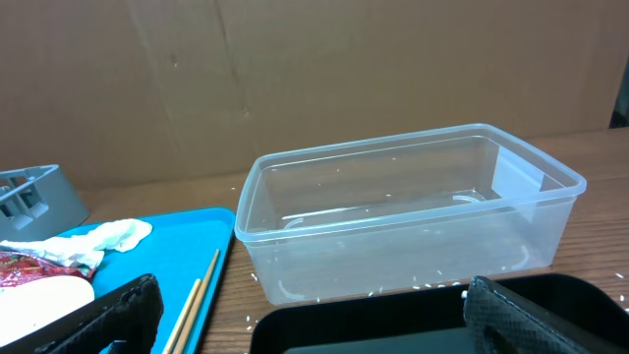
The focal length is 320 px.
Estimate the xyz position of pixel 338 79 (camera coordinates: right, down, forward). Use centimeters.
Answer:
(4.8, -17.0, 56.3)

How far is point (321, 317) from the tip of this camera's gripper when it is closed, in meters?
0.190

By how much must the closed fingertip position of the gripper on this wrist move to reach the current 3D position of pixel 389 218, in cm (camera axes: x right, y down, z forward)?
(6.6, 0.2, 17.4)

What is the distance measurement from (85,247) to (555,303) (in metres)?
0.530

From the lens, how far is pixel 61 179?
52.9 cm

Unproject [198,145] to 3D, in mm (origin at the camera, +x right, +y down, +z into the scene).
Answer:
(-226, -61, 634)

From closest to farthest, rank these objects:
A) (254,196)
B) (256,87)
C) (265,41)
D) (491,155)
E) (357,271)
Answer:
(357,271) < (254,196) < (491,155) < (265,41) < (256,87)

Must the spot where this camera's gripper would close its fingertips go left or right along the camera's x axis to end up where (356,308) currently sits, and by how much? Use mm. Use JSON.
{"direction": "right", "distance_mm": 37}

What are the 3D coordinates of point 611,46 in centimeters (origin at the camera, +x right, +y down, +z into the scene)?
(49.3, -21.2, 52.1)

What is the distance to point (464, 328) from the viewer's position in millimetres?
267

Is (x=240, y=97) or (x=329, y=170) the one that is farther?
(x=240, y=97)

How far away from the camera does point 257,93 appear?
1.905 feet

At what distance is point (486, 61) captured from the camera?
21.23 inches

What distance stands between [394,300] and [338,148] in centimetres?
21.7

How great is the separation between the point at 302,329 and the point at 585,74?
2.062 ft

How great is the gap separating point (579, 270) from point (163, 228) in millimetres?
524

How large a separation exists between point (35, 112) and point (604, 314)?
877 millimetres

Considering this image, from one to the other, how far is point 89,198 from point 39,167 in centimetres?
12.1

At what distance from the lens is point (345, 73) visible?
558 millimetres

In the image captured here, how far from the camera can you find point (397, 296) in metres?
0.259

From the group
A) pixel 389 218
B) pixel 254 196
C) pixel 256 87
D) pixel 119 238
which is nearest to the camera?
pixel 389 218

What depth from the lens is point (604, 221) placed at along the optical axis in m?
0.364

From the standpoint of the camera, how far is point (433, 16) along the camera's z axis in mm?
510

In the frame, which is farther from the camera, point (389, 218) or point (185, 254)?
point (185, 254)

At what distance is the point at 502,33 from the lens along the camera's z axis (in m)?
0.518

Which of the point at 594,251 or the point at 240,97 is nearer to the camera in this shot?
the point at 594,251

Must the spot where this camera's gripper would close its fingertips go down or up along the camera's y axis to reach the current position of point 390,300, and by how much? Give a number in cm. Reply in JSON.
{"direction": "down", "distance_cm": 6.7}
